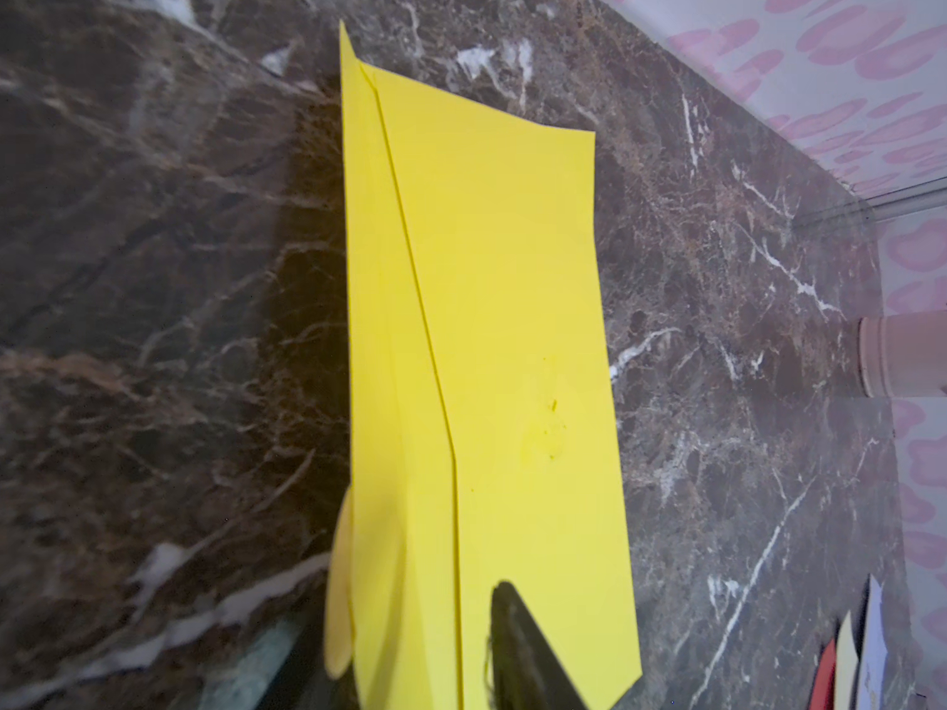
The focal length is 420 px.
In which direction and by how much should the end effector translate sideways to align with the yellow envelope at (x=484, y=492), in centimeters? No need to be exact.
It's 2 cm right.
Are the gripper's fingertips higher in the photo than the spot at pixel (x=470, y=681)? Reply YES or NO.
YES.
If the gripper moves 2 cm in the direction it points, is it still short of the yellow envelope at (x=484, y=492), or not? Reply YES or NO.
YES
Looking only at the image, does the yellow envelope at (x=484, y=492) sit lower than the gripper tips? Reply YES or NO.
NO.
